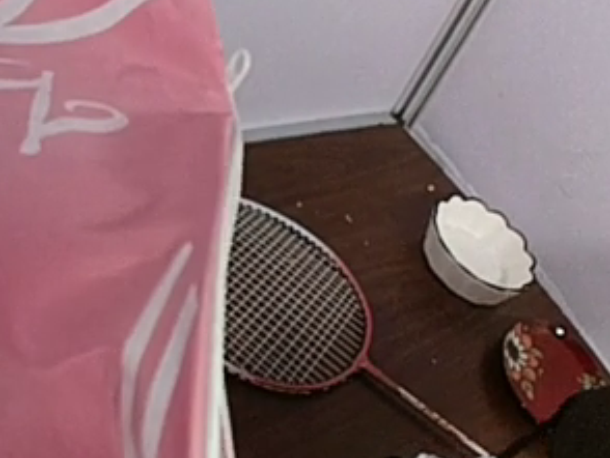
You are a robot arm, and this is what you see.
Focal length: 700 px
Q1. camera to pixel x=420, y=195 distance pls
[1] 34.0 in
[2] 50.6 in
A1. 1

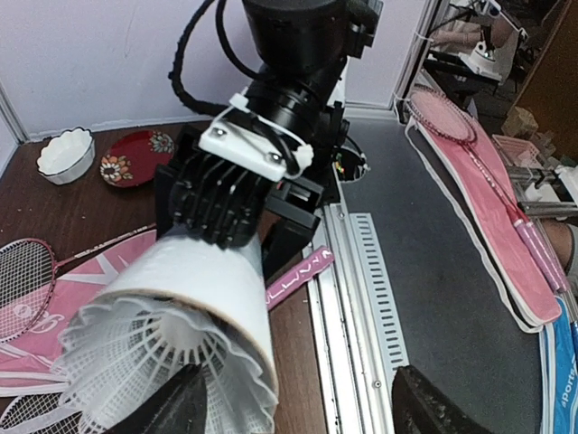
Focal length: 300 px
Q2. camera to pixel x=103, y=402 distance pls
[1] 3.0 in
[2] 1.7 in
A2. 1

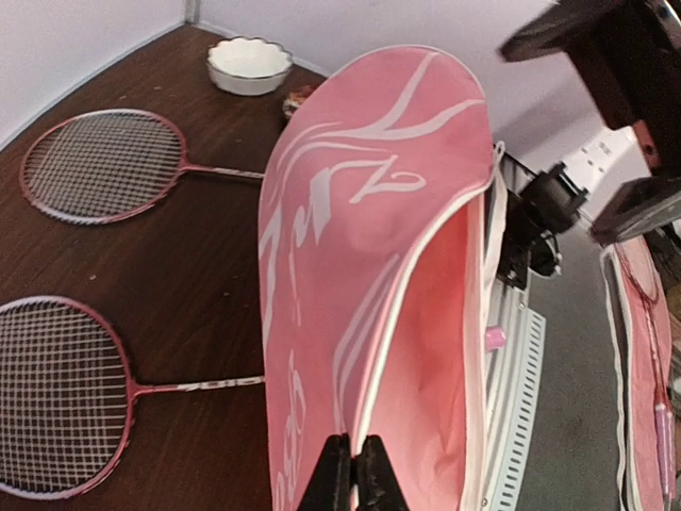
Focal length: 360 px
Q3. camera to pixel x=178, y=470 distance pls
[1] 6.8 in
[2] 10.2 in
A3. 2

